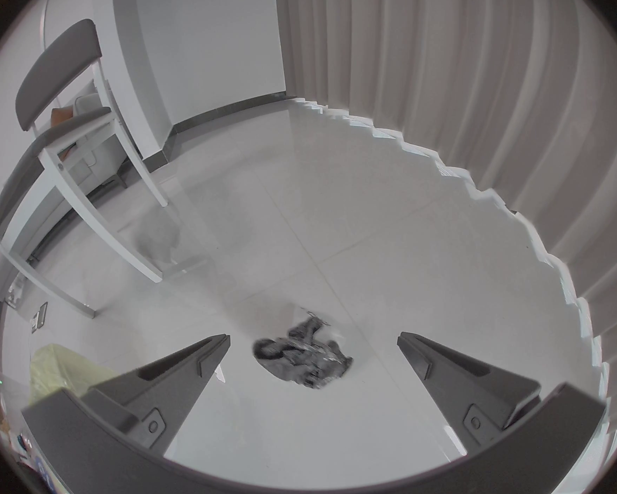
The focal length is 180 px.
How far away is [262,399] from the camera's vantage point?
0.259 meters

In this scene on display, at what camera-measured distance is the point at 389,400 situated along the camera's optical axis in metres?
0.242

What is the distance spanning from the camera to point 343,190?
571 mm

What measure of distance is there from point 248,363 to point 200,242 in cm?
35.6

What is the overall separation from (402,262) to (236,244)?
42.5 centimetres

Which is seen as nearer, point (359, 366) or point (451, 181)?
point (359, 366)

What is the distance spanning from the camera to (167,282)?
0.410 meters

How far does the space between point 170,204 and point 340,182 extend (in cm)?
67.3

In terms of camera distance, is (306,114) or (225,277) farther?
(306,114)

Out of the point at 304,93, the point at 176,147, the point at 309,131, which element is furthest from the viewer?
the point at 304,93

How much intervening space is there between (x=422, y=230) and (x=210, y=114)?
6.214 feet

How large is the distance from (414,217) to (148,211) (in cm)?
99.5

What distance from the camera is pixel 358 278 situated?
389mm

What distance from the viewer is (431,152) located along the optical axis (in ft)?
2.272

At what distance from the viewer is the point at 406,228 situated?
463mm

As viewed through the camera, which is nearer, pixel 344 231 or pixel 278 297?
pixel 278 297

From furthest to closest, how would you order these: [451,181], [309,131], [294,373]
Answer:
1. [309,131]
2. [451,181]
3. [294,373]

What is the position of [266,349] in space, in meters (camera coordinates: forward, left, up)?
(0.170, 0.043, -0.105)

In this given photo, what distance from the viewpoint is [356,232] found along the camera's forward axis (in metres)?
0.465

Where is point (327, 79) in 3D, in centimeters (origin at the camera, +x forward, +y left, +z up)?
(97.8, -12.7, 116.2)

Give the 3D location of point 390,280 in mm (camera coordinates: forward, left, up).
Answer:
(379, -182, -74)

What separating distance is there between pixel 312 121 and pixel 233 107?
940 mm

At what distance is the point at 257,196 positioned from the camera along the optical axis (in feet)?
1.919
